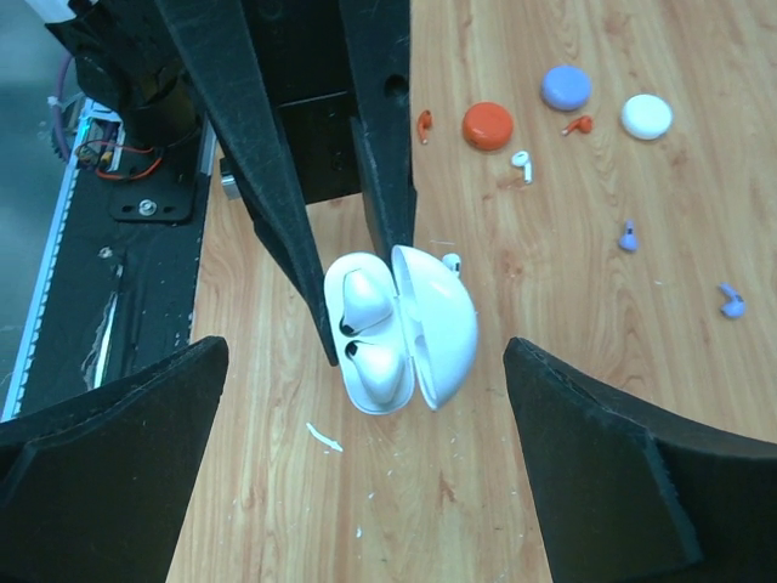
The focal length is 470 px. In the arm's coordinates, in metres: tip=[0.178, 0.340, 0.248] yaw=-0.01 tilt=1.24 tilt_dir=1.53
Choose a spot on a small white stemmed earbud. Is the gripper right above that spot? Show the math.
Small white stemmed earbud: at (522, 160)
Where the gripper would land: (364, 350)
Error right in the image ≈ 0.160 m
Error up in the image ≈ 0.246 m
Image right, in the arm's axes = (cos(yaw), sin(yaw)) = (cos(-0.01), sin(-0.01)) = (1.000, -0.010)
Image up, in the arm's axes = (-sin(yaw), cos(yaw)) = (0.010, 1.000)
Move = error right × image right + error up × image up = 0.160 × (1.000, -0.010) + 0.246 × (0.010, 1.000) = (0.162, 0.244) m
Target = tip + move = (0.178, 0.340) + (0.162, 0.244) = (0.340, 0.584) m
Distance to move = √(0.162² + 0.244²) = 0.293 m
Lined up (within 0.02 m)? 0.293 ≥ 0.02, so no
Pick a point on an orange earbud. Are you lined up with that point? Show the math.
Orange earbud: at (584, 124)
Where the gripper would land: (364, 350)
Error right in the image ≈ 0.230 m
Error up in the image ≈ 0.294 m
Image right, in the arm's axes = (cos(yaw), sin(yaw)) = (cos(-0.01), sin(-0.01)) = (1.000, -0.010)
Image up, in the arm's axes = (-sin(yaw), cos(yaw)) = (0.010, 1.000)
Move = error right × image right + error up × image up = 0.230 × (1.000, -0.010) + 0.294 × (0.010, 1.000) = (0.233, 0.292) m
Target = tip + move = (0.178, 0.340) + (0.233, 0.292) = (0.411, 0.632) m
Distance to move = √(0.233² + 0.292²) = 0.374 m
Lined up (within 0.02 m)? 0.374 ≥ 0.02, so no
